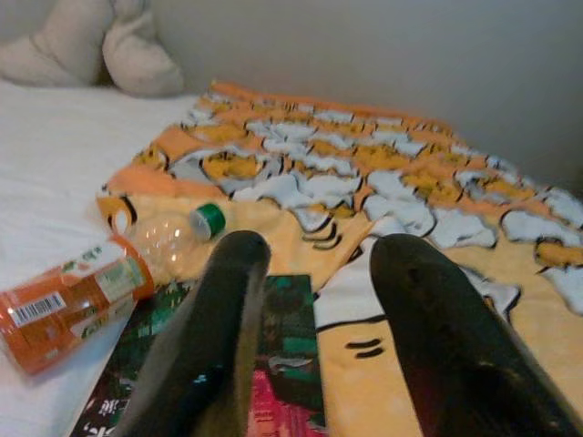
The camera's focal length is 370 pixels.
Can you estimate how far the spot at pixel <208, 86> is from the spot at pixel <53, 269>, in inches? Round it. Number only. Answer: 39
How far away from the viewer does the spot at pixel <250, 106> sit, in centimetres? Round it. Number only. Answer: 98
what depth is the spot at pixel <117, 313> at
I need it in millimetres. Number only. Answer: 262
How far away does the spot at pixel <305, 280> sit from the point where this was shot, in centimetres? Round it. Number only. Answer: 30
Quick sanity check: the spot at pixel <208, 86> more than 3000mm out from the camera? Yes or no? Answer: no
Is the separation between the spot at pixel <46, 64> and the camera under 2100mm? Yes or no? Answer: yes
